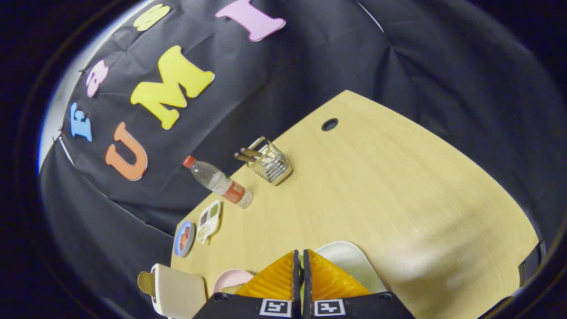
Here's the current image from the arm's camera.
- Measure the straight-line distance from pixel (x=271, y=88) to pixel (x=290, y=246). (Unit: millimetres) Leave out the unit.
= 671
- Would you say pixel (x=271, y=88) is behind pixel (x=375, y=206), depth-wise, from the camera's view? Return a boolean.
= True
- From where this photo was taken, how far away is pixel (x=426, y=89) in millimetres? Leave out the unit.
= 544
